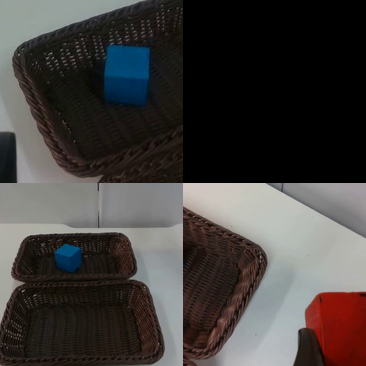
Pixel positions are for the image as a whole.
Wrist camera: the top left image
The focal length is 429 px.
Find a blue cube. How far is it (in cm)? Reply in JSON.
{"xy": [127, 74], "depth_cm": 49.0}
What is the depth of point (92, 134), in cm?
50.3
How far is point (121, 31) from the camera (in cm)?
56.4
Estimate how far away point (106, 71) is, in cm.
49.6
